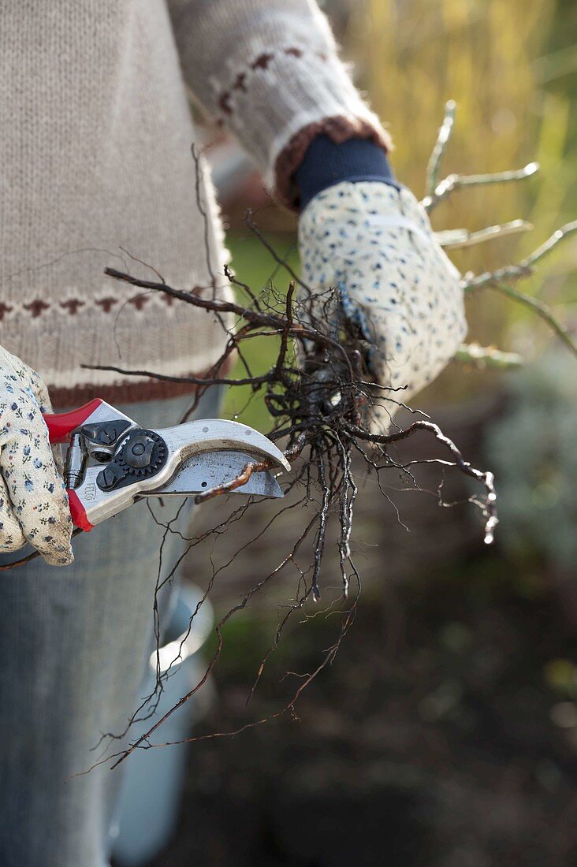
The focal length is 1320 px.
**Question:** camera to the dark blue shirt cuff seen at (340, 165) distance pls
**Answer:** Approximately 75.3cm.

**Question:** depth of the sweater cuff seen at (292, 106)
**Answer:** It's about 75.8cm away.

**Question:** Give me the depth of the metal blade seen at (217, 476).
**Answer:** Approximately 63.3cm.

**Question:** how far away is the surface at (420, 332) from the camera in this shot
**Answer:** It's roughly 72.9cm from the lens.

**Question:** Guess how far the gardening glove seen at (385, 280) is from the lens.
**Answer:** It's about 71.9cm away.

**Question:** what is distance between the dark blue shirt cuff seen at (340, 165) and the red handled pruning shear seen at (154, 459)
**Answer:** Roughly 23.2cm.

